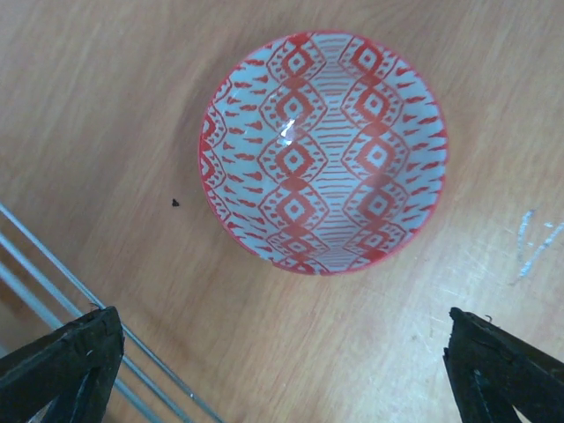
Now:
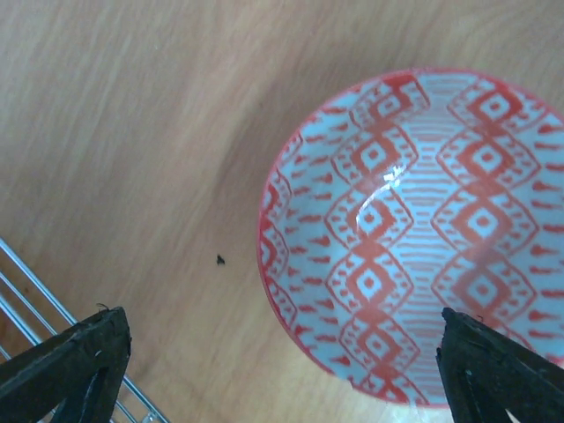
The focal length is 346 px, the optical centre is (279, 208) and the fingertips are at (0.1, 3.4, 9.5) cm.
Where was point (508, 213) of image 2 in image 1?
[392, 145]
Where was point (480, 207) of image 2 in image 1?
[375, 145]
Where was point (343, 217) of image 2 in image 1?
[272, 158]
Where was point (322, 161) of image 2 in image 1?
[251, 109]
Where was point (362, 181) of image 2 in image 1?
[286, 129]
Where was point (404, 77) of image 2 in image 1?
[303, 37]
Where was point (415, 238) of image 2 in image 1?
[329, 174]
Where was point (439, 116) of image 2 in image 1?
[335, 72]
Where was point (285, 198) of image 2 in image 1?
[222, 131]
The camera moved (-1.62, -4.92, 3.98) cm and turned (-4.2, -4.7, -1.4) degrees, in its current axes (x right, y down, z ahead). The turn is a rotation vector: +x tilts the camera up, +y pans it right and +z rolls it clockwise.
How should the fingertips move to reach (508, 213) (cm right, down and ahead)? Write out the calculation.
In image 1: (392, 145)
Lens distortion: small
Corrected for the turn = (392, 145) rotated by (4.2, 4.7, 1.4) degrees = (428, 119)
Shift in y = 119 - 213 = -94 px
Pixels from centre = 119 - 208 = -89 px
Depth = (focal length * move down - pixels from centre * move ahead) / shift = (346 * (-4.92) - (-89) * 3.98) / (-94) = (-1702.32 - (-354.22)) / (-94) = -1348.1 / (-94) = 14.3 cm
Right of the camera: about 9.6 cm
Down from the camera: about 0.2 cm
Offset = (right, down, depth) - fingertips = (9.6, 0.2, 14.3) - (0.1, 3.4, 9.5) = (9.5, -3.2, 4.8) cm
Between the fingers? no
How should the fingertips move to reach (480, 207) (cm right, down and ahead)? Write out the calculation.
In image 1: (375, 145)
Lens distortion: small
Corrected for the turn = (375, 145) rotated by (4.2, 4.7, 1.4) degrees = (410, 119)
Shift in y = 119 - 207 = -88 px
Pixels from centre = 119 - 208 = -89 px
Depth = (focal length * move down - pixels from centre * move ahead) / shift = (346 * (-4.92) - (-89) * 3.98) / (-88) = (-1702.32 - (-354.22)) / (-88) = -1348.1 / (-88) = 15.3 cm
Right of the camera = (x - centre x) * depth / focal length = (480 - 279) * 15.3 / 346 = 8.9 cm
Down from the camera = (y - centre y) * depth / focal length = (207 - 208) * 15.3 / 346 = 0.0 cm
Offset = (right, down, depth) - fingertips = (8.9, 0.0, 15.3) - (0.1, 3.4, 9.5) = (8.8, -3.4, 5.8) cm
Between the fingers? no
